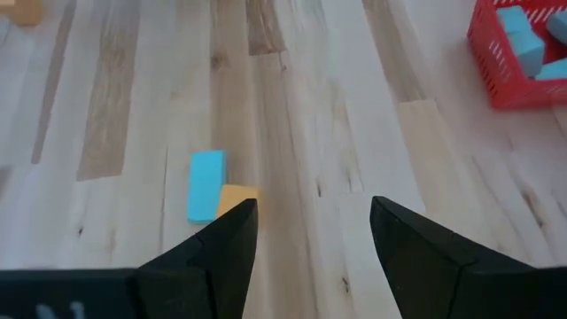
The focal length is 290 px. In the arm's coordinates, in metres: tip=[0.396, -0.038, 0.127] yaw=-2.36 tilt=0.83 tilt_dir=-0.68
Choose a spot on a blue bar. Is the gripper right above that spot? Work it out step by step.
Blue bar: pixel (205, 184)
Where the gripper would land: (319, 258)
Gap right in the picture ≈ -0.091 m
Gap up in the picture ≈ 0.057 m
Picture right, in the arm's axes = (cos(yaw), sin(yaw)) = (cos(-2.36), sin(-2.36)) = (-0.710, -0.704)
Picture up, in the arm's axes = (-sin(yaw), cos(yaw)) = (0.704, -0.710)
Move = gap right × picture right + gap up × picture up = -0.091 × (-0.710, -0.704) + 0.057 × (0.704, -0.710) = (0.105, 0.024) m
Goal = tip + move = (0.396, -0.038) + (0.105, 0.024) = (0.501, -0.014) m
Length of the move = √(0.105² + 0.024²) = 0.108 m
Lined up (within 0.02 m)? 0.108 ≥ 0.02, so no
